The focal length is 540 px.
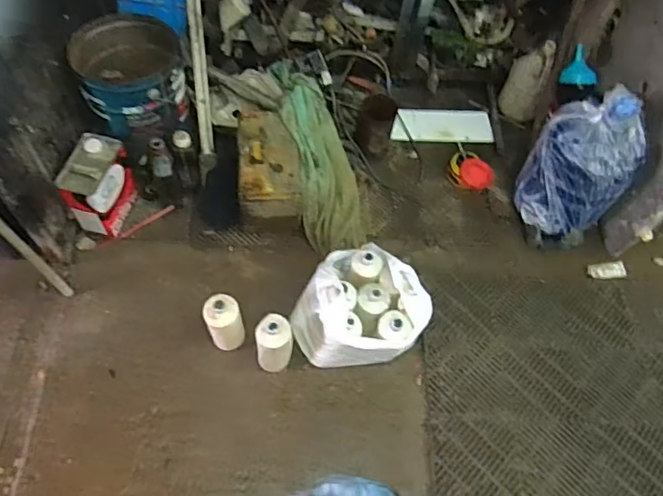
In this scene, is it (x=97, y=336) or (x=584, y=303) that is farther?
(x=584, y=303)

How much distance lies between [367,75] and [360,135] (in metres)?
0.35

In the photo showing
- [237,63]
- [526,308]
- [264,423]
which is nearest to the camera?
[264,423]

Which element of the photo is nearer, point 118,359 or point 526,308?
point 118,359

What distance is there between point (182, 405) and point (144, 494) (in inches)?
7.85

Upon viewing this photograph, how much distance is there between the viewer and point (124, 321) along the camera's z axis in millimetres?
1451

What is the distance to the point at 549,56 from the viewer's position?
163.5 cm

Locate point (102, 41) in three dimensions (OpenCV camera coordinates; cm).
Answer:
(-65.2, -59.3, 146.1)

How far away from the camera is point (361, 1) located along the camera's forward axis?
1.74 meters

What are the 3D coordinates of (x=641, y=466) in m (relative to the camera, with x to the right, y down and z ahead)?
(0.749, 0.520, 1.366)

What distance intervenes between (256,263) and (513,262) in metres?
0.77

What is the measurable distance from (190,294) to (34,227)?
42.5 cm

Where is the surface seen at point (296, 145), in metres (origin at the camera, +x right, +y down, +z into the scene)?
(-0.101, -0.302, 1.515)

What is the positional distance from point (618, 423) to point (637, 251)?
571 millimetres

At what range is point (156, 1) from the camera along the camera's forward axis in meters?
1.60

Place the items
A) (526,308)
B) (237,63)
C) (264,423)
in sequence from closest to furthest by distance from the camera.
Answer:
(264,423), (526,308), (237,63)

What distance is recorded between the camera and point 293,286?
60.15 inches

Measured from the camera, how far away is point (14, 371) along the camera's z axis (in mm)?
1389

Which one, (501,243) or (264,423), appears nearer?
(264,423)

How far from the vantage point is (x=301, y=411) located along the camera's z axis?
54.49 inches

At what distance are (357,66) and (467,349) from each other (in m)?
1.03

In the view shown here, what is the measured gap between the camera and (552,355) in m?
1.50

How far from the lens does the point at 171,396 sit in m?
1.38
